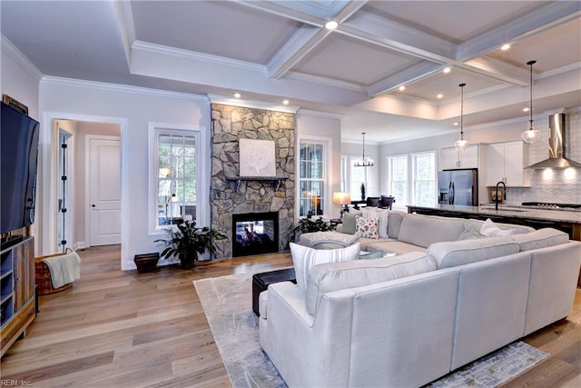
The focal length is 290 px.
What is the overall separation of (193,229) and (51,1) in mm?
3091

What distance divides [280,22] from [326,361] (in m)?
3.37

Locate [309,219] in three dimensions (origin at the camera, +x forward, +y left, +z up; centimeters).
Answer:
(568, -37, -51)

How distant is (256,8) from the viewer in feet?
8.95

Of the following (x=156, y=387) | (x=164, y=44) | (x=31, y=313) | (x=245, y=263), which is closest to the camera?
(x=156, y=387)

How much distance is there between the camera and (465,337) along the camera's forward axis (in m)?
1.90

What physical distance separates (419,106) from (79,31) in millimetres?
6044

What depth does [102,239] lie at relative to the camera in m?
6.00

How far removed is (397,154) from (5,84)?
909cm

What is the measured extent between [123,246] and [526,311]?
4.98 m

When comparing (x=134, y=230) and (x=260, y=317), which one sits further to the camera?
(x=134, y=230)

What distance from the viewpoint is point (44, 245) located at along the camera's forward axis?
4.09 meters

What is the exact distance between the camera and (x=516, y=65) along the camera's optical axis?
14.6 feet

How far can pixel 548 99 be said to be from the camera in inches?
192

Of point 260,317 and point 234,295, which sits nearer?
point 260,317

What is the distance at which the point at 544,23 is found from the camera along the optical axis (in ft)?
9.98

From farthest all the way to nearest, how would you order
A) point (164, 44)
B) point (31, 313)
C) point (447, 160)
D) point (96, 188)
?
1. point (447, 160)
2. point (96, 188)
3. point (164, 44)
4. point (31, 313)

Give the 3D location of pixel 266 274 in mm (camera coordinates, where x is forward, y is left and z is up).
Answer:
(2881, 243, -815)

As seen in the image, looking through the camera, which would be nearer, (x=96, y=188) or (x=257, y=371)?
(x=257, y=371)

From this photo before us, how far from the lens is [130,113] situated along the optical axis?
14.7 ft

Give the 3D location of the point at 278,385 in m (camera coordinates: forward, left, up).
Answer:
(1.85, 0.08, -1.24)

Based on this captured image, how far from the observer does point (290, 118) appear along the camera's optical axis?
18.3 ft

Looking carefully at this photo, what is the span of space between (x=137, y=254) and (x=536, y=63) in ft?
22.3
